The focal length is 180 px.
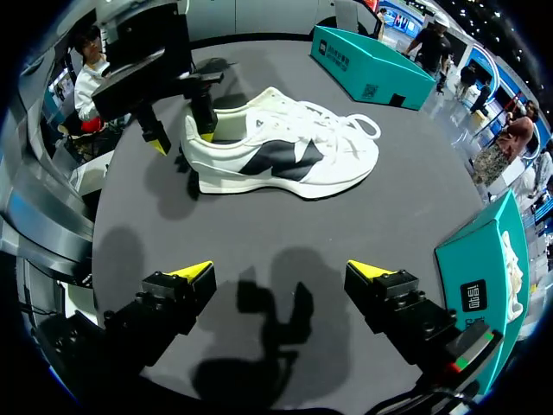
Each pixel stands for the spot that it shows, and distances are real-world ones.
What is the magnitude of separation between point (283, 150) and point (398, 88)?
43.9 cm

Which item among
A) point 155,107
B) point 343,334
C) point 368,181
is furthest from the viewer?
point 155,107

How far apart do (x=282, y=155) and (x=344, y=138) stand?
94 millimetres

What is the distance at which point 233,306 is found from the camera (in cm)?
19.2

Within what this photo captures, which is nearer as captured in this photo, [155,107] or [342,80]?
[155,107]

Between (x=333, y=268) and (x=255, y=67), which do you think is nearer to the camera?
(x=333, y=268)

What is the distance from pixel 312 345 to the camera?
6.77 inches

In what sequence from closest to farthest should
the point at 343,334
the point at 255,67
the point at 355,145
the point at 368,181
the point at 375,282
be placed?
the point at 375,282 → the point at 343,334 → the point at 355,145 → the point at 368,181 → the point at 255,67

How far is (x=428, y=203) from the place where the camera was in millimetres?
277

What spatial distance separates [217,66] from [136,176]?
0.464 meters

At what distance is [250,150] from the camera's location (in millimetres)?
202

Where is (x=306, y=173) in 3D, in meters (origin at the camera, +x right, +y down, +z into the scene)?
(0.035, -0.035, 0.244)

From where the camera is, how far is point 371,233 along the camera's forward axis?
0.806ft

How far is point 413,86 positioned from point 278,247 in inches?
22.39

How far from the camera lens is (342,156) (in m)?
0.242

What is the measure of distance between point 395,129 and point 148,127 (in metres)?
0.504

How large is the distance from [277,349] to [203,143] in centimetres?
26.5

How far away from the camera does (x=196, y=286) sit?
0.257 feet

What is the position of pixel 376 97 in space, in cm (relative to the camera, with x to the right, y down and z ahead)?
(26.1, -27.7, 39.3)

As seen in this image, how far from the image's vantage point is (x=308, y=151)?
224 mm

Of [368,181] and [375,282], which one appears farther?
[368,181]

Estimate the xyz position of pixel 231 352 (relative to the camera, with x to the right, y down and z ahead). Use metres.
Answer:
(-0.061, 0.190, 0.161)

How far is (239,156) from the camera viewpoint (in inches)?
8.09
